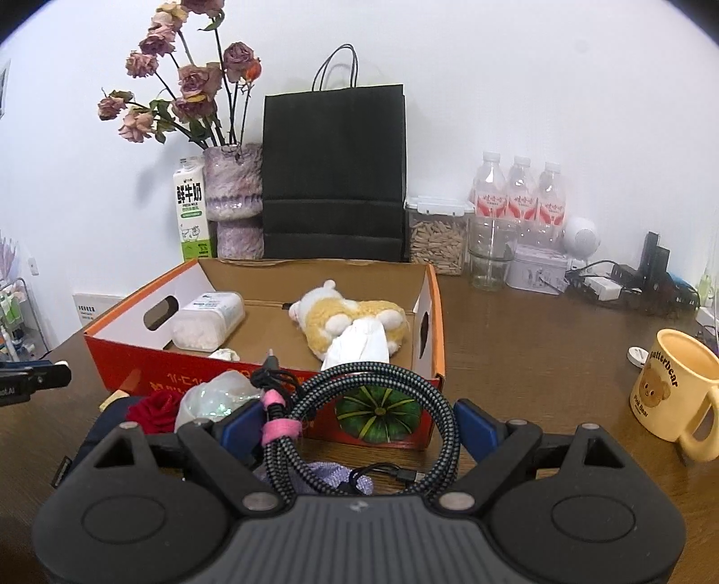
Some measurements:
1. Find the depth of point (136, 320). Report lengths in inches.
The photo places point (136, 320) at a depth of 12.4 inches.
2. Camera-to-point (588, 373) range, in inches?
Point (588, 373) is at a depth of 12.3 inches.
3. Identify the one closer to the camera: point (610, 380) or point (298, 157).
In the comparison between point (610, 380) and point (298, 157), the closer to the camera is point (610, 380).
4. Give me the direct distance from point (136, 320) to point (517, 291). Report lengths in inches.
Measured in 3D, the distance from point (136, 320) to point (517, 291) is 21.6 inches.
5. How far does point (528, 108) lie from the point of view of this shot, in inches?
From the lens, point (528, 108) is about 19.0 inches away.
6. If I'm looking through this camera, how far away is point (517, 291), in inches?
From the viewpoint of this photo, point (517, 291) is 20.1 inches away.
